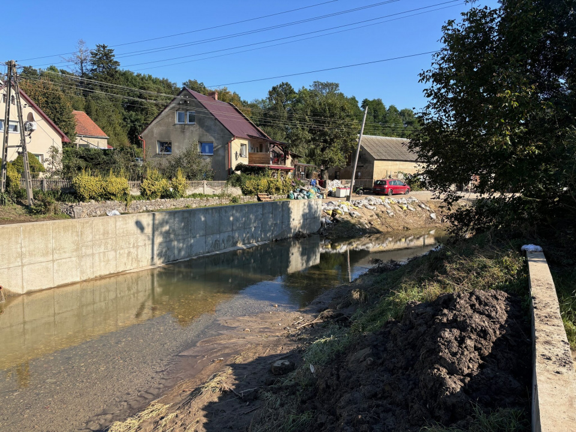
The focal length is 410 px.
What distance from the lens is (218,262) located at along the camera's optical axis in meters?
18.4

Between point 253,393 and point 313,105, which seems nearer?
point 253,393

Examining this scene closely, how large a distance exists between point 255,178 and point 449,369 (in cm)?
2976

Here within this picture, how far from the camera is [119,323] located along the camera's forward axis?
10898mm

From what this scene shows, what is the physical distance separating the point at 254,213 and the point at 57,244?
11.2 metres

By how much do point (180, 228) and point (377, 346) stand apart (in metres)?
13.7

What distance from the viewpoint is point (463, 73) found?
407 inches

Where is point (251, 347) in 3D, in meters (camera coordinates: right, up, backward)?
(-0.75, -2.73, -8.58)

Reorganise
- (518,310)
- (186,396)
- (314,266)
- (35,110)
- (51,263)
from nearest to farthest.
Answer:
1. (518,310)
2. (186,396)
3. (51,263)
4. (314,266)
5. (35,110)

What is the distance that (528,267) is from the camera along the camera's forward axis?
6949 mm

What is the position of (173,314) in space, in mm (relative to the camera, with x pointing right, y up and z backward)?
(-3215, -2776, -11625)

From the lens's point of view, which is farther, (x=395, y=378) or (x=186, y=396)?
(x=186, y=396)

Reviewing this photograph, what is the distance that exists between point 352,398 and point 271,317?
6.64 metres

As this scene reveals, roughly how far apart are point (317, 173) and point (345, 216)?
19.3 meters

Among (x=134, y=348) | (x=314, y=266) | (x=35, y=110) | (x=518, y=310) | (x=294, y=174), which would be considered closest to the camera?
(x=518, y=310)

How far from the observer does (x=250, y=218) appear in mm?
22578

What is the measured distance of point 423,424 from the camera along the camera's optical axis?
12.7 ft

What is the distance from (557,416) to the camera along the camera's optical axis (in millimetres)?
3115

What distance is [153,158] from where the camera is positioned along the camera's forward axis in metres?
39.3

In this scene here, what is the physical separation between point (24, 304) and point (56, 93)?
39.6 meters

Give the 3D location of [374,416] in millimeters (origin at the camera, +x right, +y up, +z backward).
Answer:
(866, -2018, -4156)

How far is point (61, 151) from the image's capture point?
106ft
